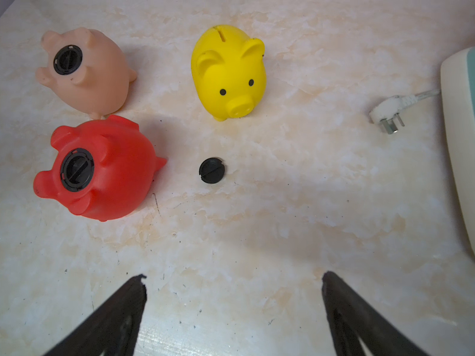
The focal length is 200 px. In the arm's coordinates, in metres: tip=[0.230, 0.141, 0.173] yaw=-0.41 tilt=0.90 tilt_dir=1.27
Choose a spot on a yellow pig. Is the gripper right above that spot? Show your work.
Yellow pig: at (229, 61)
Spot straight below the gripper: (252, 277)
Gap right in the picture ≈ -0.013 m
Gap up in the picture ≈ 0.211 m
Picture right, in the arm's axes = (cos(yaw), sin(yaw)) = (cos(-0.41), sin(-0.41)) = (0.917, -0.399)
Picture up, in the arm's axes = (-sin(yaw), cos(yaw)) = (0.399, 0.917)
Move = gap right × picture right + gap up × picture up = -0.013 × (0.917, -0.399) + 0.211 × (0.399, 0.917) = (0.072, 0.199) m
Goal = tip + move = (0.230, 0.141) + (0.072, 0.199) = (0.302, 0.340) m
Length of the move = √(0.072² + 0.199²) = 0.212 m
Lined up (within 0.02 m)? 0.212 ≥ 0.02, so no
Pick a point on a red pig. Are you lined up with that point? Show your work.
Red pig: at (130, 176)
Spot straight below the gripper: (252, 277)
Gap right in the picture ≈ -0.130 m
Gap up in the picture ≈ 0.095 m
Picture right, in the arm's axes = (cos(yaw), sin(yaw)) = (cos(-0.41), sin(-0.41)) = (0.917, -0.399)
Picture up, in the arm's axes = (-sin(yaw), cos(yaw)) = (0.399, 0.917)
Move = gap right × picture right + gap up × picture up = -0.130 × (0.917, -0.399) + 0.095 × (0.399, 0.917) = (-0.081, 0.139) m
Goal = tip + move = (0.230, 0.141) + (-0.081, 0.139) = (0.149, 0.280) m
Length of the move = √((-0.081)² + 0.139²) = 0.161 m
Lined up (within 0.02 m)? 0.161 ≥ 0.02, so no
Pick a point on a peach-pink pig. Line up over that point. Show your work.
Peach-pink pig: at (98, 89)
Spot straight below the gripper: (252, 277)
Gap right in the picture ≈ -0.206 m
Gap up in the picture ≈ 0.223 m
Picture right, in the arm's axes = (cos(yaw), sin(yaw)) = (cos(-0.41), sin(-0.41)) = (0.917, -0.399)
Picture up, in the arm's axes = (-sin(yaw), cos(yaw)) = (0.399, 0.917)
Move = gap right × picture right + gap up × picture up = -0.206 × (0.917, -0.399) + 0.223 × (0.399, 0.917) = (-0.100, 0.287) m
Goal = tip + move = (0.230, 0.141) + (-0.100, 0.287) = (0.130, 0.428) m
Length of the move = √((-0.100)² + 0.287²) = 0.304 m
Lined up before the move (within 0.02 m)? 0.304 ≥ 0.02, so no
